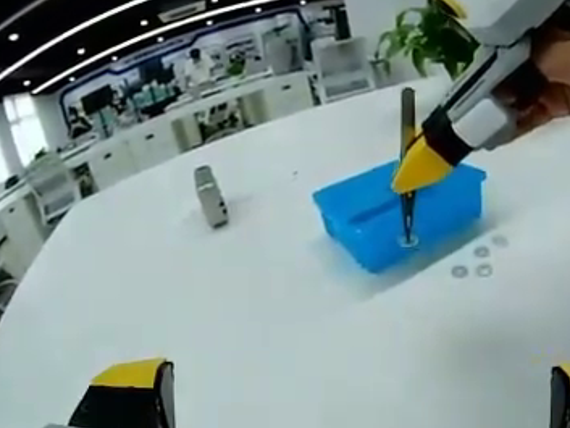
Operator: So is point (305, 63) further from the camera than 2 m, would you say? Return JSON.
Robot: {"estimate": true}
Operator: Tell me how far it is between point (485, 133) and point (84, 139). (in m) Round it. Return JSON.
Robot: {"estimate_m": 5.8}
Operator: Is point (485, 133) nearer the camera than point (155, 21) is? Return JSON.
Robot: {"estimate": true}
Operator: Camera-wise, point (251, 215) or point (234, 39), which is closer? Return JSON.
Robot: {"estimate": "point (251, 215)"}
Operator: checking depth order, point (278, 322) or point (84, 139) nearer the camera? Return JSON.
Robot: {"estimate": "point (278, 322)"}
